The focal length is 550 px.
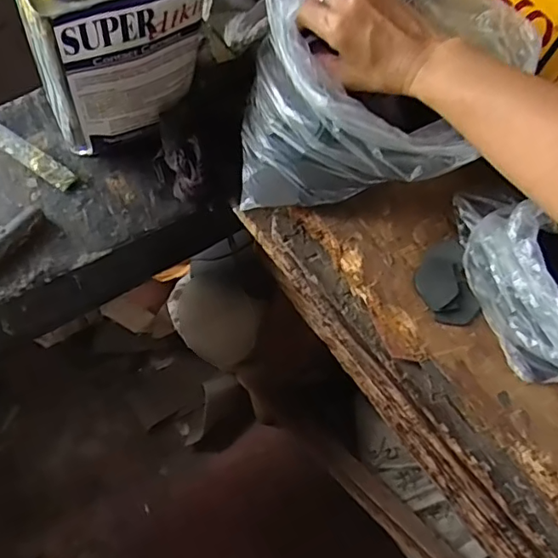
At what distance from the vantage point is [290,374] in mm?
1039

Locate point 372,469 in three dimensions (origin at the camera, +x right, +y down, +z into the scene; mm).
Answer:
(159, 326, 948)

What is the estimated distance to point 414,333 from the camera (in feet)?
1.71

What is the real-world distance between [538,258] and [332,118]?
0.717ft

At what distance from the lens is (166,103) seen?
1.964 feet

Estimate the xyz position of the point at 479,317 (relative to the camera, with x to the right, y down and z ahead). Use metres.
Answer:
(0.191, 0.037, 0.541)

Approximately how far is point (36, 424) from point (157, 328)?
1.192ft

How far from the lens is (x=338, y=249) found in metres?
0.56

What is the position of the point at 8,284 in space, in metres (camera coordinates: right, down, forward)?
(-0.288, 0.006, 0.564)

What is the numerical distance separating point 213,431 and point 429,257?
36.02 inches

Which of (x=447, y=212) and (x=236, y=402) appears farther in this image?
(x=236, y=402)

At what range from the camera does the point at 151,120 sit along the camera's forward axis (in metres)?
0.61

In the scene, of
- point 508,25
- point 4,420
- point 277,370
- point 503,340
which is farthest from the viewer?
point 4,420

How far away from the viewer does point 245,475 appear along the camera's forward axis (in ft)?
3.83

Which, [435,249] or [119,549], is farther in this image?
[119,549]

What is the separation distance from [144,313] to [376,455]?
59.3 cm

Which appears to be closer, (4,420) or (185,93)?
(185,93)

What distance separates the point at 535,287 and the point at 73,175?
49.1 centimetres

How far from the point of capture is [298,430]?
1.08 metres

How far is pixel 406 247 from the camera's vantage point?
56.6cm

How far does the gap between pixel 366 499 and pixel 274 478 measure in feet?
0.93

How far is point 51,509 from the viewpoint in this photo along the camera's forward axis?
1170 millimetres

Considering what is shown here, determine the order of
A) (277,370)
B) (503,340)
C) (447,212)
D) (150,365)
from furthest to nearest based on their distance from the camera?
(150,365), (277,370), (447,212), (503,340)
